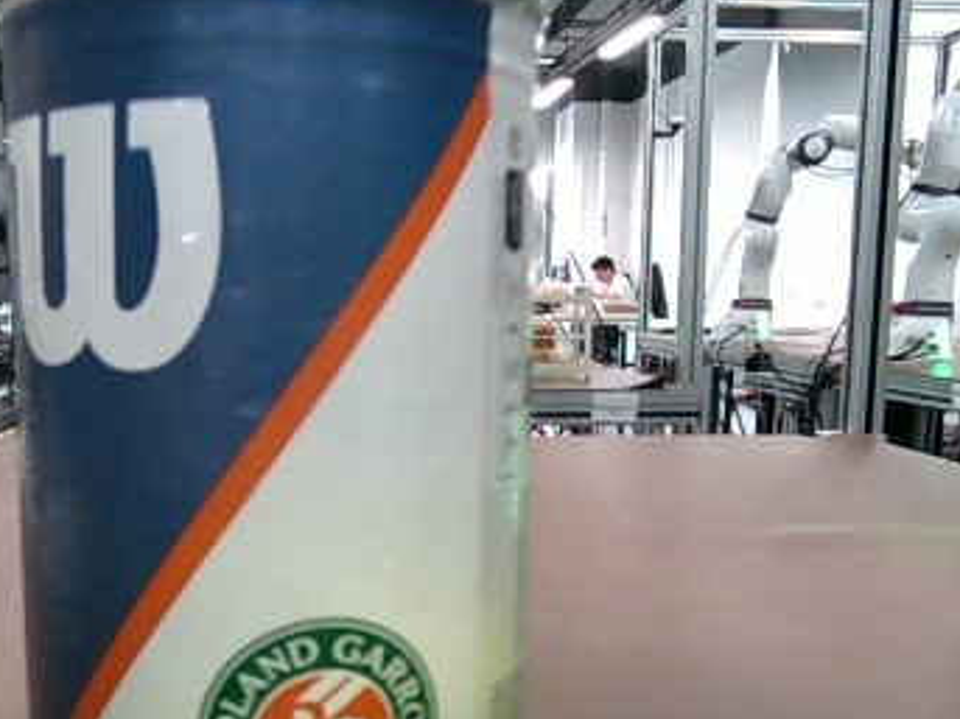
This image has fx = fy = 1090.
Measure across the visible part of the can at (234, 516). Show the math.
True size ≈ 6.5 cm
Edge pixels: (23, 516), (521, 516)
Size in the image = 521 - 23 = 498 px
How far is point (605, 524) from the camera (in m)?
0.81
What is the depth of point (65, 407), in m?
0.13
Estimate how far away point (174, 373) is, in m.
0.12
